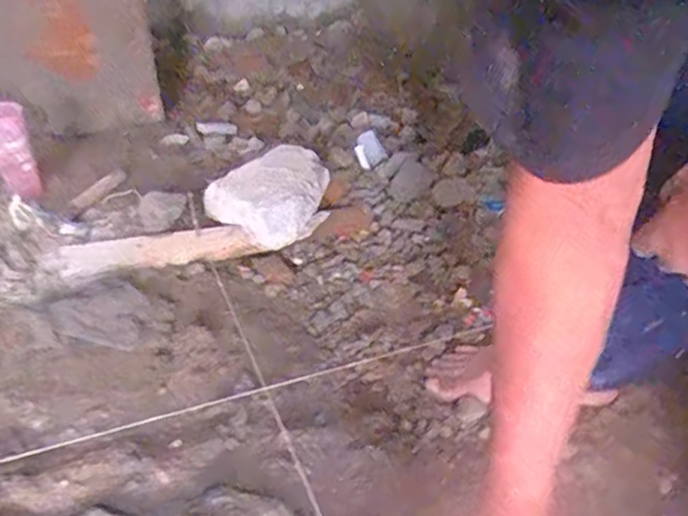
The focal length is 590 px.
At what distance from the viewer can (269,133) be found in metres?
1.559

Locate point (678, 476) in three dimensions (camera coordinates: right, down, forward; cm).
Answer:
(35.0, 22.9, 63.9)

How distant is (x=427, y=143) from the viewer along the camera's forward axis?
1322 mm

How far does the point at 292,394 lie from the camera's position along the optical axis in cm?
70.6

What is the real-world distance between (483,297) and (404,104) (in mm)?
829

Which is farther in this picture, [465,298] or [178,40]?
[178,40]

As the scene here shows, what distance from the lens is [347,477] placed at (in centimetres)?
61.5

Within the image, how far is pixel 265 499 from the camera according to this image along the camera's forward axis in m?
0.562

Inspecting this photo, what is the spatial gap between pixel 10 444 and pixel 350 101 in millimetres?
1308

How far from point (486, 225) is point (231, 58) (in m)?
1.368

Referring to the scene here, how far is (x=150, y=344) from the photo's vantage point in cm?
76.6

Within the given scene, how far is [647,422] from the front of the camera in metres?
0.726

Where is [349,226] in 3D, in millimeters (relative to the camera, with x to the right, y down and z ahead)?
(9, -57, 1075)

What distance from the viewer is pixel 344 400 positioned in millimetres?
718

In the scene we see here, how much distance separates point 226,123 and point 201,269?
78.0cm

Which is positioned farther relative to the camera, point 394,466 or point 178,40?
point 178,40

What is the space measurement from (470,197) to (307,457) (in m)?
0.713

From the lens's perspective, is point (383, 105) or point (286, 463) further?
point (383, 105)

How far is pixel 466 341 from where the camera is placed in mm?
831

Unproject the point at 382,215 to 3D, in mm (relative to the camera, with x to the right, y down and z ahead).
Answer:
(72, -80, 1115)

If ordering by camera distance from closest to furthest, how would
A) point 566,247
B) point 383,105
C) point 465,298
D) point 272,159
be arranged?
point 566,247 → point 465,298 → point 272,159 → point 383,105

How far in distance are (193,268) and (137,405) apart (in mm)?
284

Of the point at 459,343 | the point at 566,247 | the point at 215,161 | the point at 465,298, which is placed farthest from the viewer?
the point at 215,161
